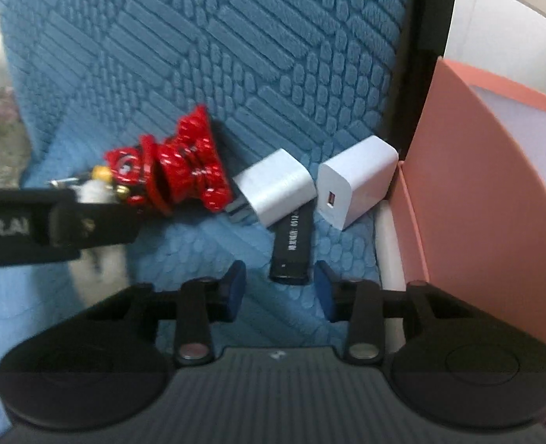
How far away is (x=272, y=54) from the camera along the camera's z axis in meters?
0.164

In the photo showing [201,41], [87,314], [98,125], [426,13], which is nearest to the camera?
[87,314]

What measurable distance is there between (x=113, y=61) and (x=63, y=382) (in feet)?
0.711

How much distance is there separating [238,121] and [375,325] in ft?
0.577

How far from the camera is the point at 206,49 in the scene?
0.166 meters

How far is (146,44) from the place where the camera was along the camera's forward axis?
16.3 cm

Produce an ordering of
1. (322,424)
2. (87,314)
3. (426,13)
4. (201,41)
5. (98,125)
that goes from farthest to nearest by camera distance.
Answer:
1. (98,125)
2. (201,41)
3. (426,13)
4. (87,314)
5. (322,424)

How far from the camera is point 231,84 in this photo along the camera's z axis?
0.599ft

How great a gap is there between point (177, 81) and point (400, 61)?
15.4 cm

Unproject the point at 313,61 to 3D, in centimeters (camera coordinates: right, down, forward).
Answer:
(2.5, -10.1, 16.3)

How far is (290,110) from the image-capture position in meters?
0.191

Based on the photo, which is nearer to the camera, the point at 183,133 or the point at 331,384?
the point at 331,384

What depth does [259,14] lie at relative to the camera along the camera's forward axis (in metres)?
0.145

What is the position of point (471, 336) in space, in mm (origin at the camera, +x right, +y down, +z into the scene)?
(47, 29, 54)

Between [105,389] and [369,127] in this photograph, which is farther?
[369,127]

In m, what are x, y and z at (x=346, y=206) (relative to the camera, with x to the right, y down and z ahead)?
(0.049, -0.010, 0.190)

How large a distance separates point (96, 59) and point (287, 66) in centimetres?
15.0

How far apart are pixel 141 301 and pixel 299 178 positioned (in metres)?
0.140

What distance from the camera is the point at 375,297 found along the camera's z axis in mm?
84

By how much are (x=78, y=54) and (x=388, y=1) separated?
23.0 cm

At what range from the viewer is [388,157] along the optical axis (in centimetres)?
18.0

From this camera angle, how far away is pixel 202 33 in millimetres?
157

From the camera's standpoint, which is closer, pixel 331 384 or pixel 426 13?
pixel 331 384
